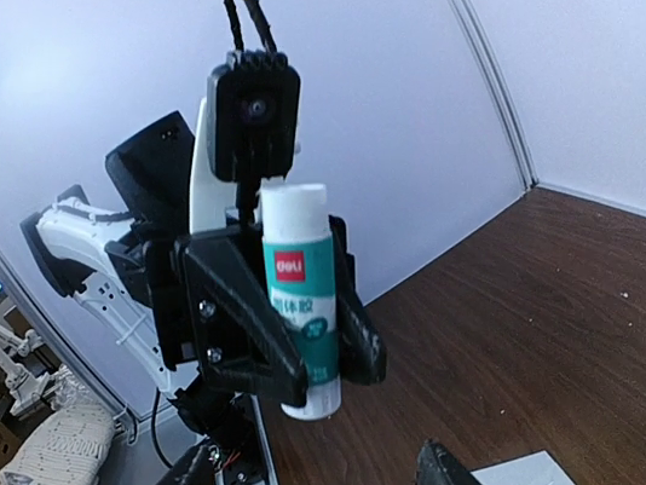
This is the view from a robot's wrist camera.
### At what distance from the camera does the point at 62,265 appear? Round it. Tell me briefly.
About 0.43 m from the camera.

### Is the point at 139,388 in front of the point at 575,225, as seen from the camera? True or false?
false

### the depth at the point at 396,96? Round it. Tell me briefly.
Approximately 0.72 m.

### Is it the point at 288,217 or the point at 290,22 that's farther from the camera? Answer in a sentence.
My answer is the point at 290,22.

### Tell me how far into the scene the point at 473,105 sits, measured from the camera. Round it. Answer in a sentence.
It's 0.78 m away.

